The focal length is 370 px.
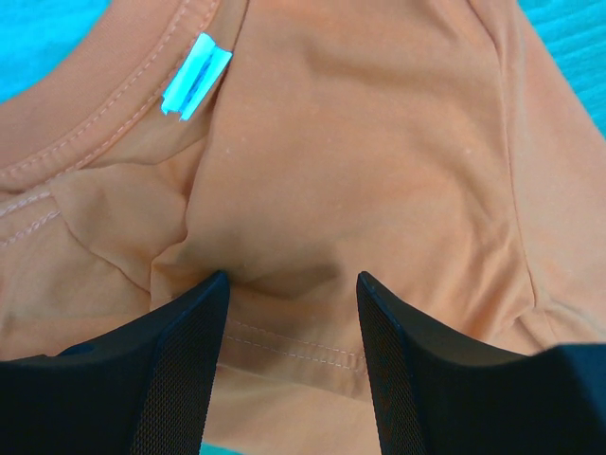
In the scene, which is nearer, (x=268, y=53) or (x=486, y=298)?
(x=268, y=53)

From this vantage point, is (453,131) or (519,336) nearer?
(453,131)

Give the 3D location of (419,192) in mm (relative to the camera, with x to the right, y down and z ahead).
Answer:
(52, -18, 168)

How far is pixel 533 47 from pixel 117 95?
178mm

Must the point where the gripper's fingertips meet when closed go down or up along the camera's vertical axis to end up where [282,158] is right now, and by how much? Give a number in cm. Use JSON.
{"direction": "up", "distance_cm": 4.8}

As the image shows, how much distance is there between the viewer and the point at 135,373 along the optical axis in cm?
7.0

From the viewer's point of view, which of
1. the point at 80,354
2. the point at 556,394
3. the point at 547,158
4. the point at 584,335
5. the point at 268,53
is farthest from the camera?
the point at 584,335

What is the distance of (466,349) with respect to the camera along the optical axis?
0.236ft

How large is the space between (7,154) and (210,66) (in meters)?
0.073

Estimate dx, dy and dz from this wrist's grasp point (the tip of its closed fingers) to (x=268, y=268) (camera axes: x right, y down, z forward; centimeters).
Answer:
(-0.9, -0.4, 0.3)

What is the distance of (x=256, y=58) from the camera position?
139 millimetres

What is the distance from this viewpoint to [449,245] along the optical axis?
17.8 cm

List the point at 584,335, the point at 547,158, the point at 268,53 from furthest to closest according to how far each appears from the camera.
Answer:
the point at 584,335 → the point at 547,158 → the point at 268,53

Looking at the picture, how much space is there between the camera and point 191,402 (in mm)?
103

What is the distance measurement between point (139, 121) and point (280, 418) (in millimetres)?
139

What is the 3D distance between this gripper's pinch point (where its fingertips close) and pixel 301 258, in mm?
10

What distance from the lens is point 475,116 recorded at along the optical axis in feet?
0.551

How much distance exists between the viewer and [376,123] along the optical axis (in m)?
0.159

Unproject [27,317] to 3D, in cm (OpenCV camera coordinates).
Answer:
(-9.9, 3.0, 13.0)

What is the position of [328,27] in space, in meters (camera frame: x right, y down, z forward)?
(0.009, -0.080, 0.143)

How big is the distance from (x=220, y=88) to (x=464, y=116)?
108 millimetres

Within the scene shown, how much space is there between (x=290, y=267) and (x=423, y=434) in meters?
0.096

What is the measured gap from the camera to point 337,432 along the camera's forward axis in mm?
180

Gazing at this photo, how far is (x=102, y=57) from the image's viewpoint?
0.123 meters

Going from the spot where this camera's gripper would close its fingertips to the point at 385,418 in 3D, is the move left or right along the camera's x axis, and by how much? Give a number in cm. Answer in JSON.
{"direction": "right", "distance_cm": 2.7}

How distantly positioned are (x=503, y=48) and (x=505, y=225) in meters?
0.082

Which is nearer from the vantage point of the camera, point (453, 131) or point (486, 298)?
point (453, 131)
